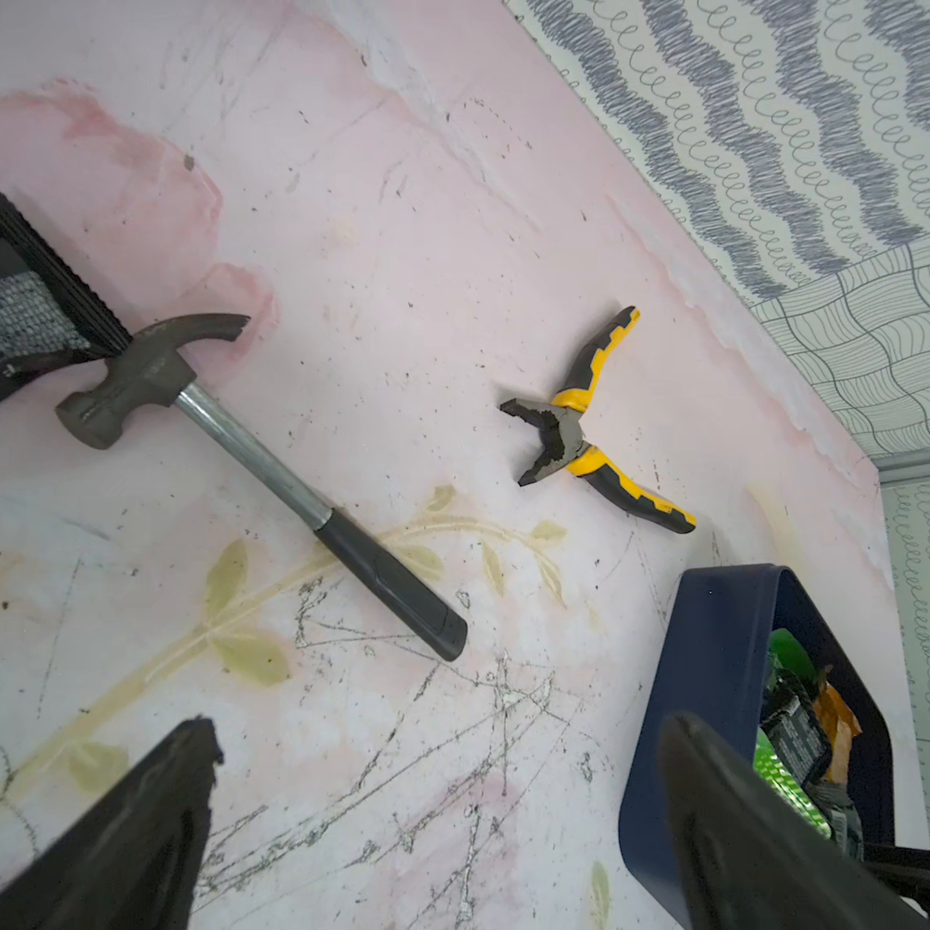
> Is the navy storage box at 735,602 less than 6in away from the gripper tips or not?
No
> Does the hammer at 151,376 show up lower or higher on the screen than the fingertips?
Higher
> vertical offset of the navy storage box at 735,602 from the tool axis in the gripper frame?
Down 12.7cm
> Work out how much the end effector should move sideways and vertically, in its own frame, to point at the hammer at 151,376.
Left 9.1cm / up 3.3cm
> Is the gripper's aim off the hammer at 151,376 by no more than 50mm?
No
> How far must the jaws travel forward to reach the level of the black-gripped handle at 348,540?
10.1cm
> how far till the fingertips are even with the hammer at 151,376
9.6cm
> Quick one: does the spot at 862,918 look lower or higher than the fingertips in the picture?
Lower
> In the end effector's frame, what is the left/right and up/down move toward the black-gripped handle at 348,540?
Left 3.4cm / down 3.0cm
